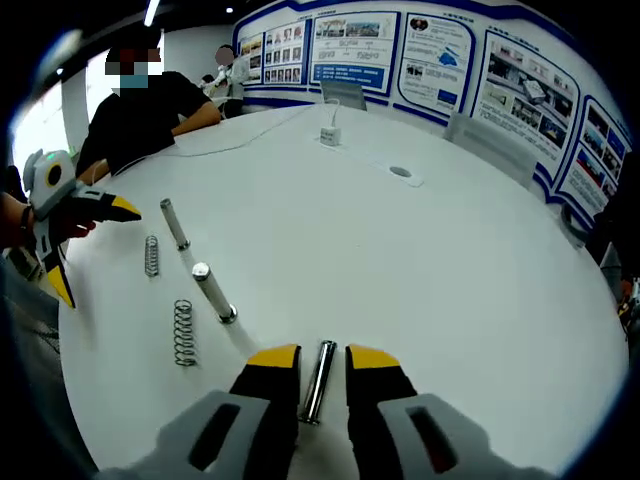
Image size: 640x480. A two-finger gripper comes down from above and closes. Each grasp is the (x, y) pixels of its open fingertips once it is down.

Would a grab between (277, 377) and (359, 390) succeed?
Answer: Yes

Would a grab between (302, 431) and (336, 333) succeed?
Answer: Yes

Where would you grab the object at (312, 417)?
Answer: [[294, 375], [343, 386]]

